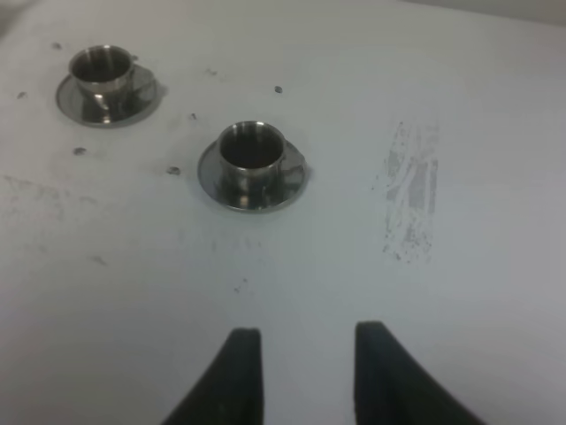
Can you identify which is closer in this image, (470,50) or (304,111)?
(304,111)

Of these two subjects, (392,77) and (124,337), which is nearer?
(124,337)

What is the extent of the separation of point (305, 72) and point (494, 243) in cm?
26.8

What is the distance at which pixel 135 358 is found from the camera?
1.209ft

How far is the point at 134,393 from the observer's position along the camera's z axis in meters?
0.353

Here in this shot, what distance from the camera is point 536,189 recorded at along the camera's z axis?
47.9 centimetres

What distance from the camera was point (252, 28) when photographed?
2.046 feet

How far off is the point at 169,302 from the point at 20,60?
13.57 inches

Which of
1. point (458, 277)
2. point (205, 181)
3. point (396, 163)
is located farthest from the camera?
point (396, 163)

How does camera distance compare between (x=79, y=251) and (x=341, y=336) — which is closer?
(x=341, y=336)

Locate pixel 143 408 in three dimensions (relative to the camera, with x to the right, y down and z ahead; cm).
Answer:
(-8.9, 12.4, 34.7)

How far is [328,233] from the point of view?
17.39 inches

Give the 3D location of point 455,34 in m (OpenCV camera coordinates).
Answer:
(0.204, -0.212, 0.630)

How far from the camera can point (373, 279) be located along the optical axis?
1.361 feet

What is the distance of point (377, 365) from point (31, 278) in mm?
371

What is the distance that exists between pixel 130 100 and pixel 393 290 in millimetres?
306

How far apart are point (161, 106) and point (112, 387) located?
0.283 meters

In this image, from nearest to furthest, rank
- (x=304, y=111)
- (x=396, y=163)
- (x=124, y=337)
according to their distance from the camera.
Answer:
1. (x=124, y=337)
2. (x=396, y=163)
3. (x=304, y=111)

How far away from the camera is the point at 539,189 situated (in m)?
0.479

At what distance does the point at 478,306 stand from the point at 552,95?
28.8cm

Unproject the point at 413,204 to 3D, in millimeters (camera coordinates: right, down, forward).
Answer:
(115, -10, 464)

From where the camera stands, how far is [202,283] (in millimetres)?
407

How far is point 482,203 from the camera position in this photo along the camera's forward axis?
46.7cm
